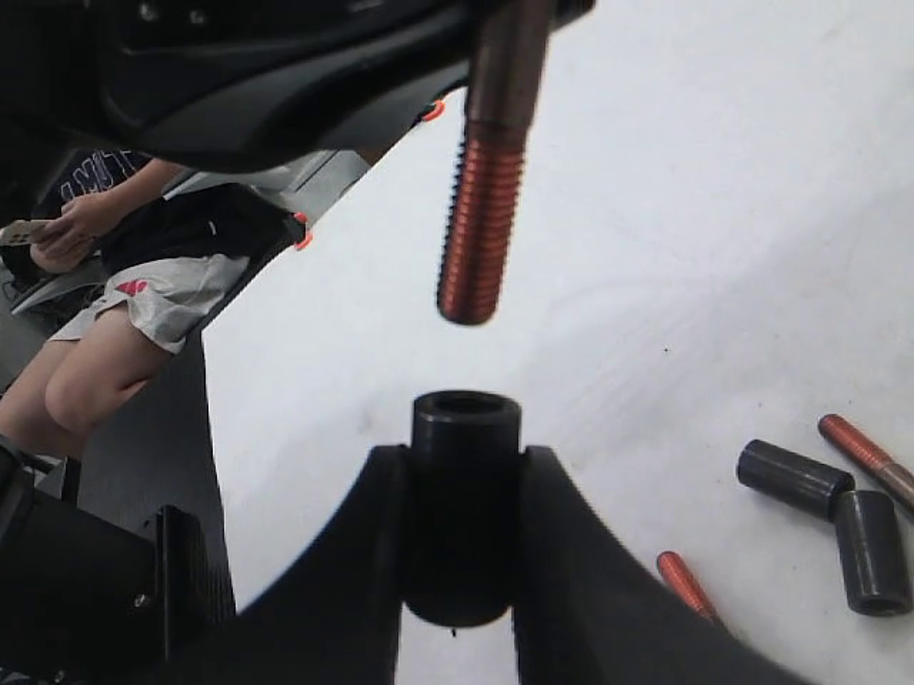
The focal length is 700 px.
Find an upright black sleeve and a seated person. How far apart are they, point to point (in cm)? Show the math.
Upright black sleeve: at (466, 493), depth ≈ 10.7 cm
Seated person: at (129, 271), depth ≈ 142.7 cm
Offset in the image plane ≈ 68.8 cm
Depth offset = 142.7 - 10.7 = 132.0 cm
Total distance = √(offset in the image plane² + depth offset²) = √(68.8² + 132.0²) = 148.9 cm
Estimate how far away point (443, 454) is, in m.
0.108
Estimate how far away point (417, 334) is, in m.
0.449
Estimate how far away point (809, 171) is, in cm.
33.4
